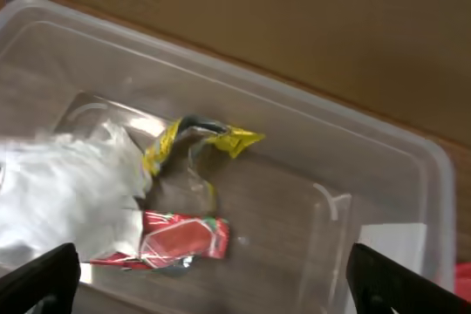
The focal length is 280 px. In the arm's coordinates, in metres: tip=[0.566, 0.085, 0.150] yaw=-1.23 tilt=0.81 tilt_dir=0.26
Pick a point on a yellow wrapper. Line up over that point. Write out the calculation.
Yellow wrapper: at (235, 140)
Where the gripper would land: (199, 260)
Error right in the image: about 0.026 m
Error up in the image: about 0.096 m
Image right, in the arm's axes = (cos(yaw), sin(yaw)) = (cos(-1.23), sin(-1.23)) = (0.334, -0.942)
Image up, in the arm's axes = (-sin(yaw), cos(yaw)) = (0.942, 0.334)
Move = error right * image right + error up * image up = 0.026 * (0.334, -0.942) + 0.096 * (0.942, 0.334) = (0.099, 0.008) m
New position = tip + move = (0.566, 0.085) + (0.099, 0.008) = (0.665, 0.093) m
Length of the move = sqrt(0.099^2 + 0.008^2) = 0.099 m
Lined up before the move (within 0.02 m)? 0.099 >= 0.02, so no
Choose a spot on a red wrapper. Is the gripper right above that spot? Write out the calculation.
Red wrapper: at (181, 242)
Where the gripper would land: (199, 260)
Error right in the image: about -0.015 m
Error up in the image: about 0.013 m
Image right, in the arm's axes = (cos(yaw), sin(yaw)) = (cos(-1.23), sin(-1.23)) = (0.334, -0.942)
Image up, in the arm's axes = (-sin(yaw), cos(yaw)) = (0.942, 0.334)
Move = error right * image right + error up * image up = -0.015 * (0.334, -0.942) + 0.013 * (0.942, 0.334) = (0.007, 0.018) m
New position = tip + move = (0.566, 0.085) + (0.007, 0.018) = (0.573, 0.103) m
Length of the move = sqrt(0.007^2 + 0.018^2) = 0.019 m
Lined up (within 0.02 m)? 0.019 < 0.02, so yes
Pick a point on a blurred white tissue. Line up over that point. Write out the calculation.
Blurred white tissue: at (59, 205)
Where the gripper would land: (199, 260)
Error right in the image: about -0.099 m
Error up in the image: about 0.034 m
Image right, in the arm's axes = (cos(yaw), sin(yaw)) = (cos(-1.23), sin(-1.23)) = (0.334, -0.942)
Image up, in the arm's axes = (-sin(yaw), cos(yaw)) = (0.942, 0.334)
Move = error right * image right + error up * image up = -0.099 * (0.334, -0.942) + 0.034 * (0.942, 0.334) = (-0.001, 0.105) m
New position = tip + move = (0.566, 0.085) + (-0.001, 0.105) = (0.565, 0.190) m
Length of the move = sqrt((-0.001)^2 + 0.105^2) = 0.105 m
Lined up before the move (within 0.02 m)? 0.105 >= 0.02, so no
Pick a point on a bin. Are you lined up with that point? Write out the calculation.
Bin: at (390, 175)
Where the gripper would land: (199, 260)
Error right in the image: about 0.140 m
Error up in the image: about 0.061 m
Image right, in the arm's axes = (cos(yaw), sin(yaw)) = (cos(-1.23), sin(-1.23)) = (0.334, -0.942)
Image up, in the arm's axes = (-sin(yaw), cos(yaw)) = (0.942, 0.334)
Move = error right * image right + error up * image up = 0.140 * (0.334, -0.942) + 0.061 * (0.942, 0.334) = (0.104, -0.112) m
New position = tip + move = (0.566, 0.085) + (0.104, -0.112) = (0.670, -0.027) m
Length of the move = sqrt(0.104^2 + (-0.112)^2) = 0.153 m
Lined up (within 0.02 m)? 0.153 >= 0.02, so no
